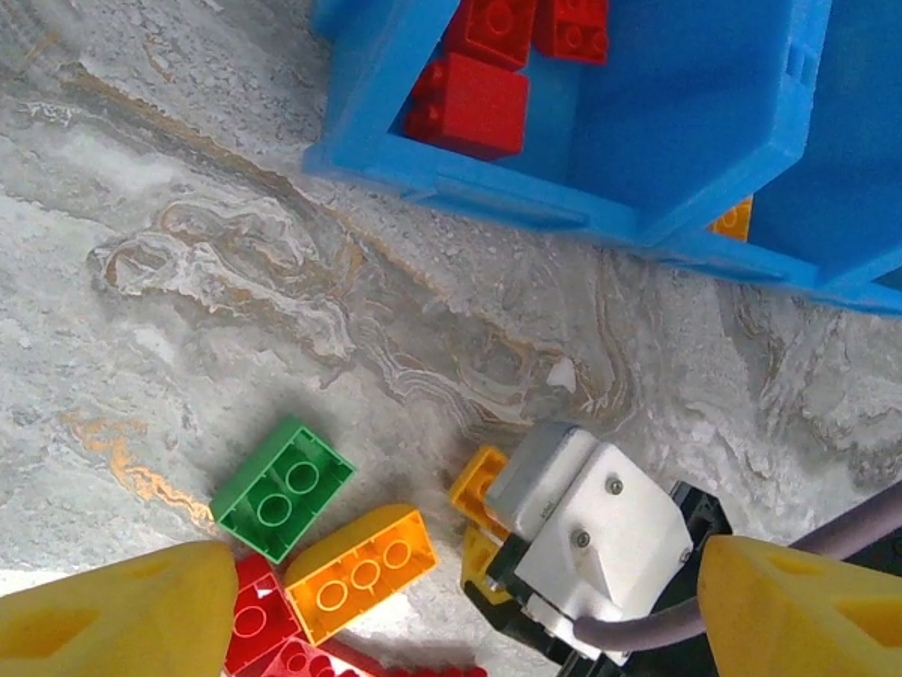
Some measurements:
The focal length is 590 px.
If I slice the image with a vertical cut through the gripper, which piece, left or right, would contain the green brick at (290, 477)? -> left
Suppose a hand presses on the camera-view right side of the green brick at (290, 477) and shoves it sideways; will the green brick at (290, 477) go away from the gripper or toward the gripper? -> away from the gripper
